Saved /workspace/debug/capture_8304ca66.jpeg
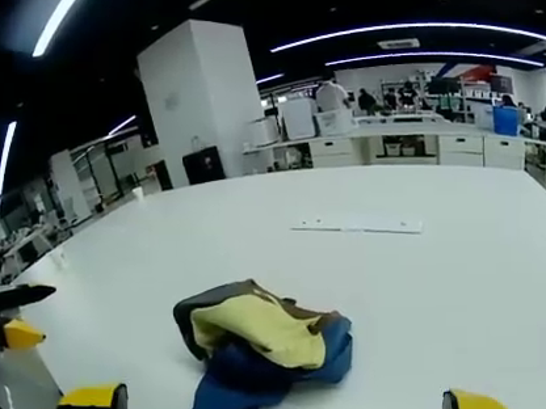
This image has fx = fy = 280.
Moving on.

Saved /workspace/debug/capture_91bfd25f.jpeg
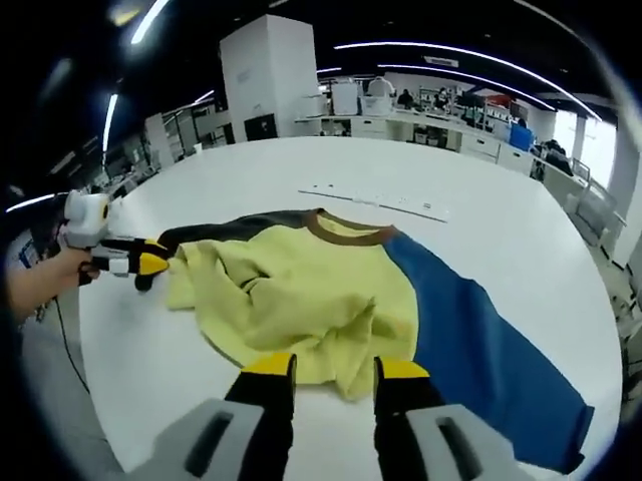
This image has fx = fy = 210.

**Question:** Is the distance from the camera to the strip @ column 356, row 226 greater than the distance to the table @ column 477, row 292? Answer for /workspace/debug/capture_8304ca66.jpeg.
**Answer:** yep

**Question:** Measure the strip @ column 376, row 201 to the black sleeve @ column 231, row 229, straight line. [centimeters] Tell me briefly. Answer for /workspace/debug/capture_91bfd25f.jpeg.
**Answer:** The distance is about 25.6 centimetres.

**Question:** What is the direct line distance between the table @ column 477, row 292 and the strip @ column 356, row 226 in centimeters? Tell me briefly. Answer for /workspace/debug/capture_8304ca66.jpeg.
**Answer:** About 31.2 centimetres apart.

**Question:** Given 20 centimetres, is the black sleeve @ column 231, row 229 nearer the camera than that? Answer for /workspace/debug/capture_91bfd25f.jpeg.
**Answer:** nope

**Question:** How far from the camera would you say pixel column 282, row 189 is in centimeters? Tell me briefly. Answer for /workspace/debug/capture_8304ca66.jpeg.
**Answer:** About 96.3 centimetres.

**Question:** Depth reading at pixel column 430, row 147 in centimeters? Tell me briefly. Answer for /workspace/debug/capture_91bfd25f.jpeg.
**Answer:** Approximately 64.8 centimetres.

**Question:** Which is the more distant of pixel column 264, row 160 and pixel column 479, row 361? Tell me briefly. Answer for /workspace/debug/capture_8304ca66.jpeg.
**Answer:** Pixel column 264, row 160 is the farther one.

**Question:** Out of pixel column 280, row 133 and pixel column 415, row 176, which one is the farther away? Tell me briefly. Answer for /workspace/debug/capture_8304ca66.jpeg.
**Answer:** Farther: pixel column 280, row 133

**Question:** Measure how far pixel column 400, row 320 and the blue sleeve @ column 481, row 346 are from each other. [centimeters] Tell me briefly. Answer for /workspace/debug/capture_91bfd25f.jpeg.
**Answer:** It comes to 8.5 centimetres.

